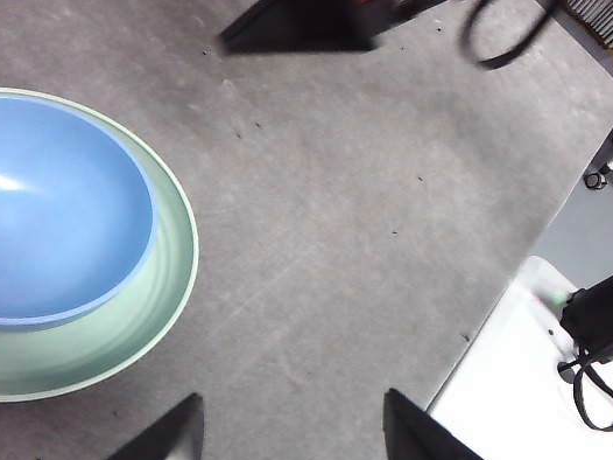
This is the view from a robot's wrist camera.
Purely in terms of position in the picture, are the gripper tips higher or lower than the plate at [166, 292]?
Lower.
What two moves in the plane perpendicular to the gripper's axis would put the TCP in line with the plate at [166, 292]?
Left by 7.8 centimeters, then down by 4.6 centimeters.
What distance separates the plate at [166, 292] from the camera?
About 31.4 centimeters.
